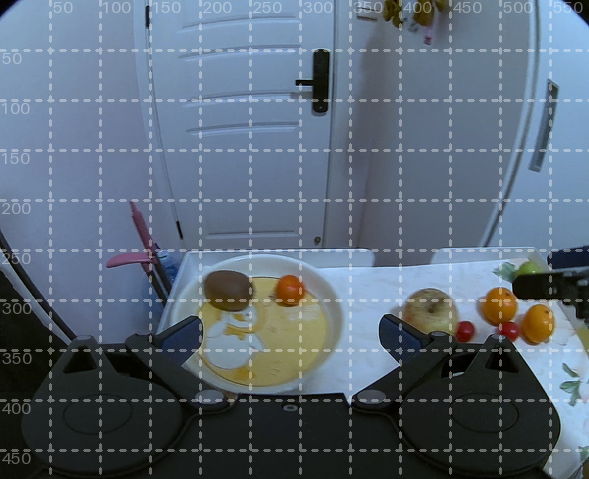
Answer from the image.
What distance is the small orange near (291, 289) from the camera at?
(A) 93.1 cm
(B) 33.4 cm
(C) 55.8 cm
B
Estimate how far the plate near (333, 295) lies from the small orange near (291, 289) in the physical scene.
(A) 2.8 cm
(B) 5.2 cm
B
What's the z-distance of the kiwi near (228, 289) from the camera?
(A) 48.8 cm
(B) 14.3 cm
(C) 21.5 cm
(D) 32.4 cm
D
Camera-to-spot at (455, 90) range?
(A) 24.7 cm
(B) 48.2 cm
B
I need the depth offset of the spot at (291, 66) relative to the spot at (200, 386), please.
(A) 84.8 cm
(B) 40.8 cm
A
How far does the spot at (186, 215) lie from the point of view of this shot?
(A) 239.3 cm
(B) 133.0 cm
B
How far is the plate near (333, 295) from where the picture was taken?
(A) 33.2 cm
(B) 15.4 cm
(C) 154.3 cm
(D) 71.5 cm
A
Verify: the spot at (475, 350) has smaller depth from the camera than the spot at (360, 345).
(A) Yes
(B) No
A
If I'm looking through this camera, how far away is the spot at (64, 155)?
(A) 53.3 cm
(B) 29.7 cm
A
